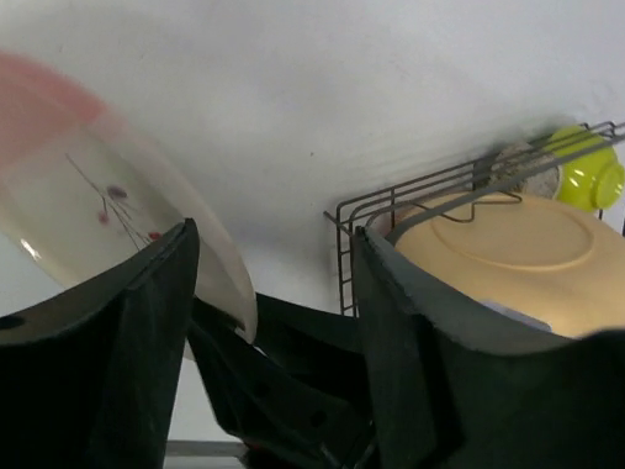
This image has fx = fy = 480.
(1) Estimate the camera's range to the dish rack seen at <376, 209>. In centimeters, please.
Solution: Looks like 47 centimeters.
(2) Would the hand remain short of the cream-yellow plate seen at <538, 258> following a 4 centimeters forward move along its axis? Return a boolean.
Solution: true
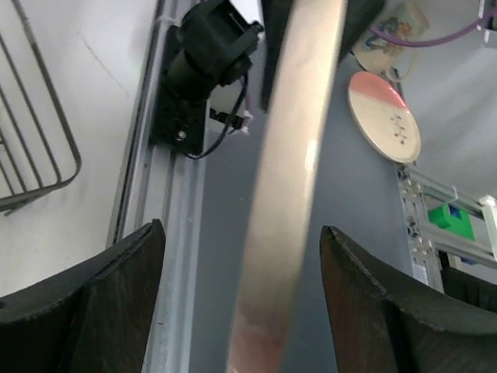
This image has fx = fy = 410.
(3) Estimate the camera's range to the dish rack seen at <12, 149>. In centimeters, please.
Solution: Looks like 40 centimeters.
